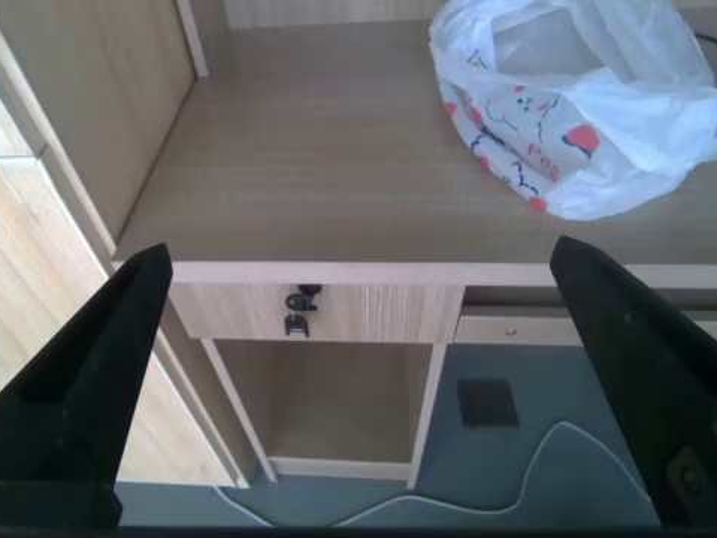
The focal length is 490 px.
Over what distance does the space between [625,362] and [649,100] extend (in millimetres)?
347

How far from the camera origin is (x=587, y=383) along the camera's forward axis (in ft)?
3.718

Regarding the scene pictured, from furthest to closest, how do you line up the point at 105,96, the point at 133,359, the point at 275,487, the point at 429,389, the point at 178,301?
the point at 275,487 > the point at 429,389 > the point at 178,301 > the point at 105,96 > the point at 133,359

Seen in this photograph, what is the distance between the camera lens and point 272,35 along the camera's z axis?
0.690 metres

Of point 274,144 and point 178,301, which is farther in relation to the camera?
point 274,144

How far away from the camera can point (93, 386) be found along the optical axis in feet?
0.269

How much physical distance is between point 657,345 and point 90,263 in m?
0.448

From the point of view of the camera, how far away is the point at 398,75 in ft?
2.011

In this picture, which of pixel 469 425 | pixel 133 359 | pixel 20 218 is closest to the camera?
pixel 133 359

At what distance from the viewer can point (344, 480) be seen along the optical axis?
977mm

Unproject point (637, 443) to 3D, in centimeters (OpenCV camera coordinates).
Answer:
(5.4, 3.4, 9.9)

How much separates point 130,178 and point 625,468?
3.490ft

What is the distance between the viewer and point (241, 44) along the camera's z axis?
67.5cm

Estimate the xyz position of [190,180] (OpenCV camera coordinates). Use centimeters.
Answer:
(-17.3, -9.1, 49.1)

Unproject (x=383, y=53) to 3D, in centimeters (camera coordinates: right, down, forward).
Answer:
(3.1, -28.2, 64.9)

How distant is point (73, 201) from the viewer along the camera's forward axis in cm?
38.5

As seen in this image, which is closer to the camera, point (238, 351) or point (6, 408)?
point (6, 408)

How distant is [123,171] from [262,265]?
0.553 ft

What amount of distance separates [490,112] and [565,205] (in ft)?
0.378

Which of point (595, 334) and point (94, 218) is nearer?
point (595, 334)

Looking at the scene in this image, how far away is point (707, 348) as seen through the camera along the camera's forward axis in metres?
0.091

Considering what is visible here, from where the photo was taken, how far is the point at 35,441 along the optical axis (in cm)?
6.9

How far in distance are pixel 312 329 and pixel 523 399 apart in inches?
29.55
